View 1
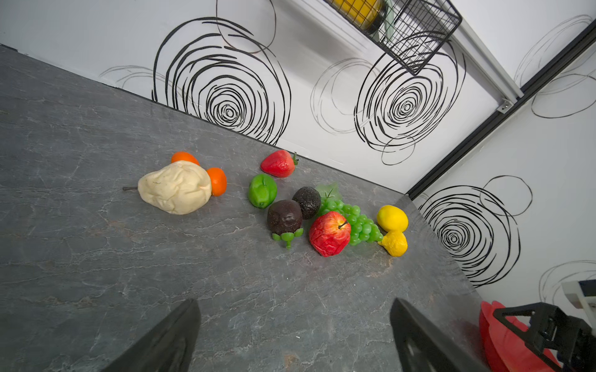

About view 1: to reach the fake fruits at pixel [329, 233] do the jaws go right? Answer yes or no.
Yes
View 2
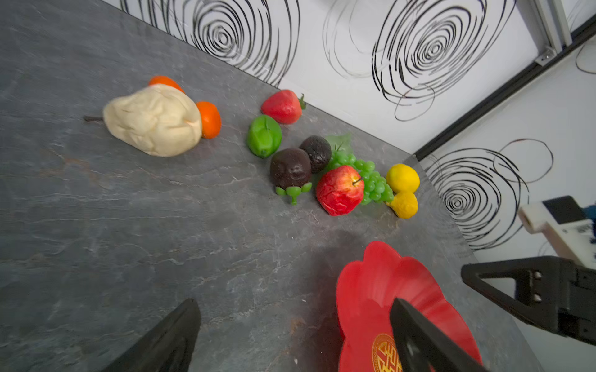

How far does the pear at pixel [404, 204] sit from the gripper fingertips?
41.3 centimetres
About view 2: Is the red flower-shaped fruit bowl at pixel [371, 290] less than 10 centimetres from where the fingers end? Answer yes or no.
No
